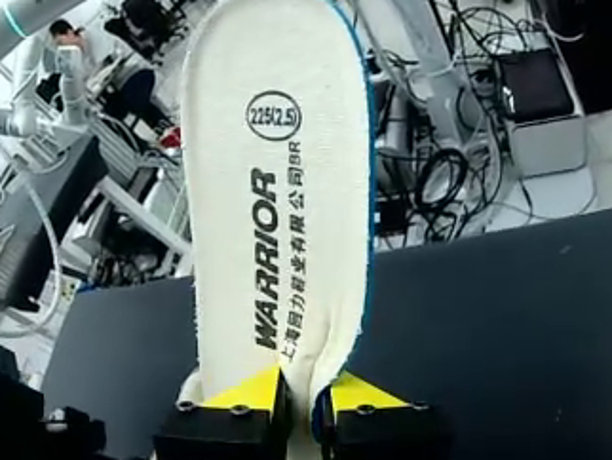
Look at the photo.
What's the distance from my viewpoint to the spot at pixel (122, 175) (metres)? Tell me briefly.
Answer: Maybe 1.862 meters.
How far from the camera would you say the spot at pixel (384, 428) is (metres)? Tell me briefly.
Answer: Maybe 0.077 meters.
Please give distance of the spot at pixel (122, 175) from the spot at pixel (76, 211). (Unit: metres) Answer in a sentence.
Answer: It comes to 0.653 meters.
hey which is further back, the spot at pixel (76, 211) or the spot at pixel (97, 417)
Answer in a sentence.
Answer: The spot at pixel (76, 211) is further.
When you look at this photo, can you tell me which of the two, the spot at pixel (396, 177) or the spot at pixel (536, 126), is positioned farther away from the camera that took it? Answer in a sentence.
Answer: The spot at pixel (396, 177) sits farther back.
